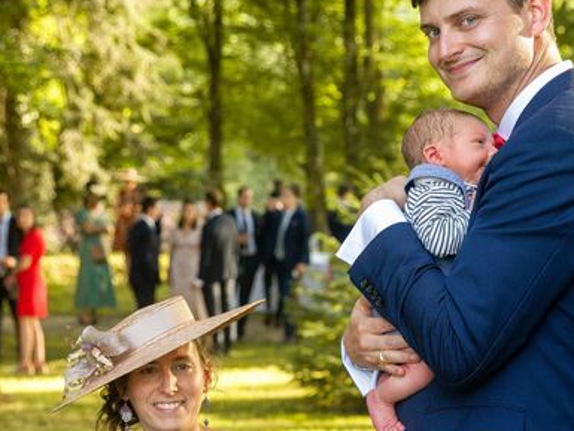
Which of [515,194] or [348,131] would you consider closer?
[515,194]

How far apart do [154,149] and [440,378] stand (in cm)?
2734

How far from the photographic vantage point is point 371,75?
27043mm

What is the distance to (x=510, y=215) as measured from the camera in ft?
7.48

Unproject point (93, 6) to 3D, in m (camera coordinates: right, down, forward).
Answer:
(-3.68, -3.96, 26.11)

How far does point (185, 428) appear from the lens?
12.3 ft

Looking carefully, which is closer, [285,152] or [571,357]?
[571,357]

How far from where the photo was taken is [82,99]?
26.6 m

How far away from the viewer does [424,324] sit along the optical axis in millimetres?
2304

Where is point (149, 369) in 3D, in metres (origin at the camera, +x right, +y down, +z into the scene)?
(-0.38, 0.43, 3.81)

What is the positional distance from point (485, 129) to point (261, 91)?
30.8 meters

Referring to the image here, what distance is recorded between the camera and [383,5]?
31240mm

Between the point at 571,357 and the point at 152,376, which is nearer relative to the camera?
the point at 571,357

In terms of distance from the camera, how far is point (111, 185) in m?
28.7

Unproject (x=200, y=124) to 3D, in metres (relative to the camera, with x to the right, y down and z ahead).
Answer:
(-2.27, -2.39, 35.95)

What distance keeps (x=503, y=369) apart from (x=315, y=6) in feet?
89.8

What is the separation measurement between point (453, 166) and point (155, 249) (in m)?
14.8

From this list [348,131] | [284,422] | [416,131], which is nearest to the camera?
[416,131]

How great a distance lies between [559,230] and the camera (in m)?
2.27

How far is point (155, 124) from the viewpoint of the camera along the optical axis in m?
35.3

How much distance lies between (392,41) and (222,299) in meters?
14.9

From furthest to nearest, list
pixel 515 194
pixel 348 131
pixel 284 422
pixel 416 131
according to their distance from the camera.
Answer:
pixel 348 131 → pixel 284 422 → pixel 416 131 → pixel 515 194

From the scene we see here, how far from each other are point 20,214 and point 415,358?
13.1 metres
